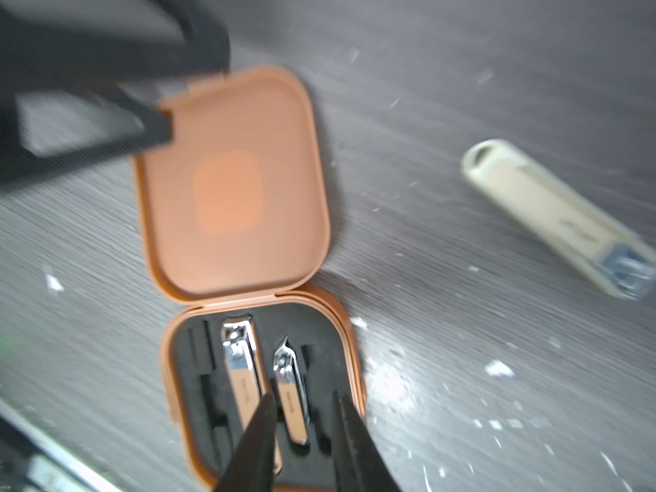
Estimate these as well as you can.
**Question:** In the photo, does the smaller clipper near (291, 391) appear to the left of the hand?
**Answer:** yes

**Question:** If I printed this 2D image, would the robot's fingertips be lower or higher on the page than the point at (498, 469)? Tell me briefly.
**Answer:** The robot's fingertips are higher in the 2D image.

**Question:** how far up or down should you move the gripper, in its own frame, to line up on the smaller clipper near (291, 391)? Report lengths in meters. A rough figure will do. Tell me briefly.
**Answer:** The gripper should go 0.04 metres down.

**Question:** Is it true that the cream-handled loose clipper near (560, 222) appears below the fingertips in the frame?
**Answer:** No.

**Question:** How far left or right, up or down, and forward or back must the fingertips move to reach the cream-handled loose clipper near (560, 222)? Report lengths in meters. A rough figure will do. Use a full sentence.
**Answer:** Your fingertips get to the cream-handled loose clipper near (560, 222) if you move the hand 0.10 metres right, 0.04 metres up and 0.05 metres forward.

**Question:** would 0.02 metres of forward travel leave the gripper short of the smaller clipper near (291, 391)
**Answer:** yes

